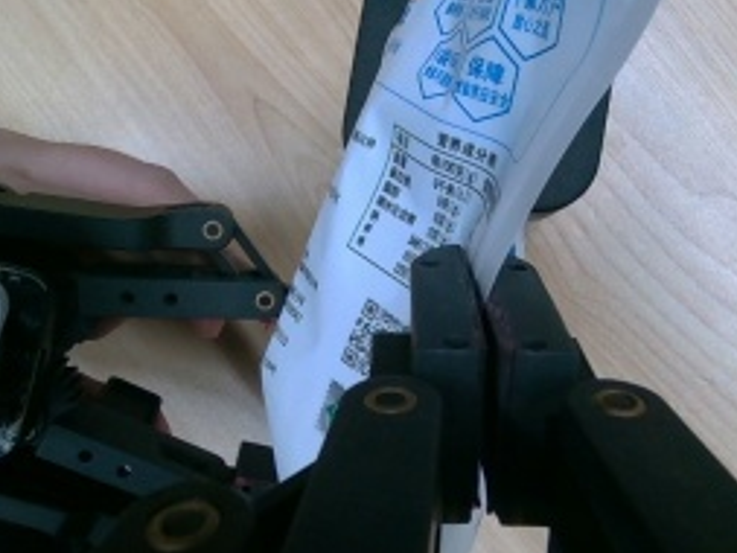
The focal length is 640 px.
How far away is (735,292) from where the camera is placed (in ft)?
0.79

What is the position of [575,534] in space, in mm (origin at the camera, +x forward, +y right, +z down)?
(69, 23, 29)

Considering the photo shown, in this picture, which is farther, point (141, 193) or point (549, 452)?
point (141, 193)

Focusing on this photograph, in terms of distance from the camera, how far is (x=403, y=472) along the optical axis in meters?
0.06

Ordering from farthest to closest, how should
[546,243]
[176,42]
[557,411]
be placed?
[176,42], [546,243], [557,411]

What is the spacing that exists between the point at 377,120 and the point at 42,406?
0.11 m

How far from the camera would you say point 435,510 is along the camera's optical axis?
2.41 inches

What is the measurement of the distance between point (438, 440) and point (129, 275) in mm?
116

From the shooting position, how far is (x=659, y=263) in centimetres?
24.6

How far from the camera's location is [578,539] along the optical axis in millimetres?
68

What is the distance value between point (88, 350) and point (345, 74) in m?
0.16

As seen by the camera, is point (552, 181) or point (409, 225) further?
point (552, 181)

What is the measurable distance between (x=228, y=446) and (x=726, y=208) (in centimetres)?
22.6

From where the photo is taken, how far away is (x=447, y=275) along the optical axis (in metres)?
0.10

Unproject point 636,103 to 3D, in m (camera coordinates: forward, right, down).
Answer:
(0.249, 0.109, -0.070)

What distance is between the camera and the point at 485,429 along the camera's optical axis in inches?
3.25

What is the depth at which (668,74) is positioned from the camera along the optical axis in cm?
24.7

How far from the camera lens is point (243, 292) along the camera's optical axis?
163 millimetres

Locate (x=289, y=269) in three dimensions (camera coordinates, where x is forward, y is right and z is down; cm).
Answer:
(26.7, -3.2, -0.3)

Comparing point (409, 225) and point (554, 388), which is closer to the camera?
point (554, 388)

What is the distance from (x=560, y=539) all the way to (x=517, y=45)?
7.0 centimetres

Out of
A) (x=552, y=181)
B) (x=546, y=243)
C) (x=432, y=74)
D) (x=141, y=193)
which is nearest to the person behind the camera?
(x=432, y=74)

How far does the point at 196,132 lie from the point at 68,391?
13.6 cm
